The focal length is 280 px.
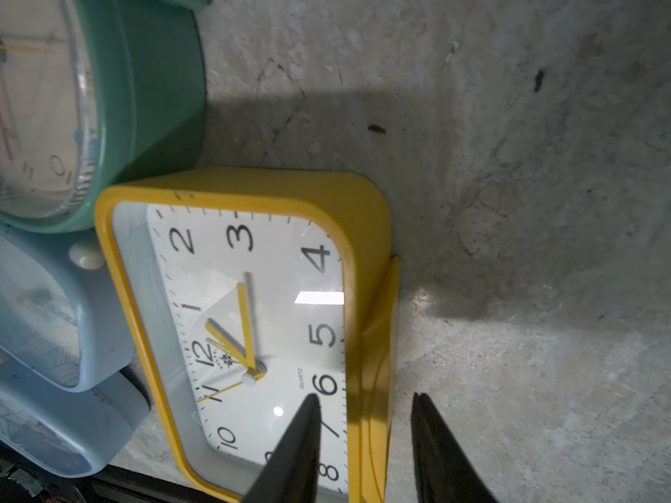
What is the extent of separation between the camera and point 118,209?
0.312ft

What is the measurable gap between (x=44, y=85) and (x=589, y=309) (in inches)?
7.90

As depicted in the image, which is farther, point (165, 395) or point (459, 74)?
point (165, 395)

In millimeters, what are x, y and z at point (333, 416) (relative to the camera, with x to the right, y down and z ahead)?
(0, 54, 100)

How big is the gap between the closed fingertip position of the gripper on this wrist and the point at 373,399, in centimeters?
1.0

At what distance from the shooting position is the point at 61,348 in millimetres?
155

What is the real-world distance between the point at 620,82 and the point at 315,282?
0.104 meters

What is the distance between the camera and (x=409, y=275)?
0.386ft

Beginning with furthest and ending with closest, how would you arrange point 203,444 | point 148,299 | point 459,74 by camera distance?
point 203,444
point 148,299
point 459,74

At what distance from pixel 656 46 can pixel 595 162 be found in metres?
0.030

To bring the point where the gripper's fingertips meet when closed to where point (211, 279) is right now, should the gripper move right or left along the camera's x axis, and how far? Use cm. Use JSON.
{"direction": "left", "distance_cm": 5.1}

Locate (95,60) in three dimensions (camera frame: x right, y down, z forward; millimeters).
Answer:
(-67, -50, 86)

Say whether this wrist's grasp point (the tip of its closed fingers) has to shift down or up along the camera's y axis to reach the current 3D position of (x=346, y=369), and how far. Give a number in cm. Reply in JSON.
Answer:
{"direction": "up", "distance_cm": 1.7}

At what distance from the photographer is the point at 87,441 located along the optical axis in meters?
0.188

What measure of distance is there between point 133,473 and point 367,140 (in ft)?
1.182

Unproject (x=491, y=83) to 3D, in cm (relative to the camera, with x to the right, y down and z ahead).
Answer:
(5.0, -5.0, 8.6)

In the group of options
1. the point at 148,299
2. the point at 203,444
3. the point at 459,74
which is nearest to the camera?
the point at 459,74

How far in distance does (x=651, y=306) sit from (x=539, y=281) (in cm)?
3.6

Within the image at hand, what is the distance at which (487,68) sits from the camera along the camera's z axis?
0.279 ft

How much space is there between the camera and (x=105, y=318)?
14.3cm

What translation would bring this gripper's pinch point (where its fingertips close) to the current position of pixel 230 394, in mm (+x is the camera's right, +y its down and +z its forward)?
(-52, 5, 26)

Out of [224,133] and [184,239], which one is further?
[224,133]

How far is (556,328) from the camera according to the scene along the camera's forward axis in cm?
10.3

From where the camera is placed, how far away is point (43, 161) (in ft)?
0.371

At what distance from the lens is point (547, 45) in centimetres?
7.8

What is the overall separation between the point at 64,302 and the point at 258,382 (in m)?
0.099
